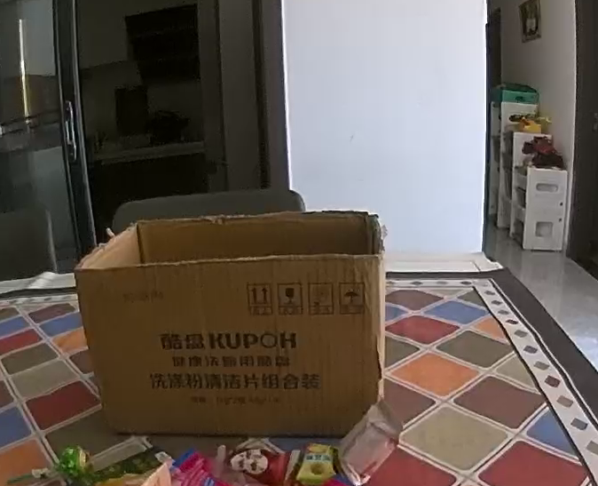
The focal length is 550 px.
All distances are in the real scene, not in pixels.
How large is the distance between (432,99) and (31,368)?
1.35 meters

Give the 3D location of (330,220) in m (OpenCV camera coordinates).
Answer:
(0.029, -0.021, 0.506)

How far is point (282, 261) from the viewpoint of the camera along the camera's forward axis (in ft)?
1.21

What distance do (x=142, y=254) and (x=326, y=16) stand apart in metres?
1.24

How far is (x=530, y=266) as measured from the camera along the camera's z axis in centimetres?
328.7

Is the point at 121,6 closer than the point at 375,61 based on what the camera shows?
No

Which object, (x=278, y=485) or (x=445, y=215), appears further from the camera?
(x=445, y=215)

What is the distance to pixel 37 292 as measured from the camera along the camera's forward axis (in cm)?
86.7

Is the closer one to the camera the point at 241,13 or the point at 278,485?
the point at 278,485

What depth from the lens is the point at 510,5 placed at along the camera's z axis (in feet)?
14.30

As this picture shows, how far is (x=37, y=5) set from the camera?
169.2 cm

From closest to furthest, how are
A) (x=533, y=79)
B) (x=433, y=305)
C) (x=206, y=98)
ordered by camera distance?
(x=433, y=305) → (x=206, y=98) → (x=533, y=79)

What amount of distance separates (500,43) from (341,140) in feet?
12.66

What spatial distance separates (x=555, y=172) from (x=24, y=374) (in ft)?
11.87

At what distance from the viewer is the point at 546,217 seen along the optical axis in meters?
3.55

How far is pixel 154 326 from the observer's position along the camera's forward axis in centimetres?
39.3

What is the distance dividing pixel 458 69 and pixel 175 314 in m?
1.41

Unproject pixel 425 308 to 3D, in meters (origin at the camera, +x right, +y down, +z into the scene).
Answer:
(0.158, 0.080, 0.671)

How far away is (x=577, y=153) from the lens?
10.842 ft

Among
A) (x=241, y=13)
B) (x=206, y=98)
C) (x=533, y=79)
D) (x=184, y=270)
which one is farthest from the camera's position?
(x=533, y=79)

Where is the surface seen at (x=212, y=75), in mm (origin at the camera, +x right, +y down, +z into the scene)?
(-299, -595, 1842)

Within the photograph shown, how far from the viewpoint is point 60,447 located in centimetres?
41.3

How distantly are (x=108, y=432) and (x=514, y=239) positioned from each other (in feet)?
12.53
